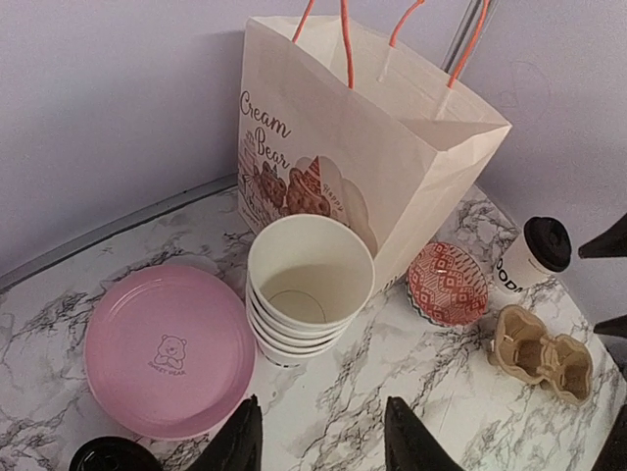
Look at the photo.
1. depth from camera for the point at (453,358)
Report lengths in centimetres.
The camera is 39.3 cm from the point at (453,358).
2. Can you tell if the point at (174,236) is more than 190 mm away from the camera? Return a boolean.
True
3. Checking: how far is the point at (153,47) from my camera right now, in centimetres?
27.4 cm from the camera.
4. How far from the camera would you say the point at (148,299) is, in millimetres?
Its depth is about 353 mm.
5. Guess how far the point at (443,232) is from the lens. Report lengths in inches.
It's roughly 20.1 in from the lens.
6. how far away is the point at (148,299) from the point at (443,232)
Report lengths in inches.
Best guess: 17.3 in.
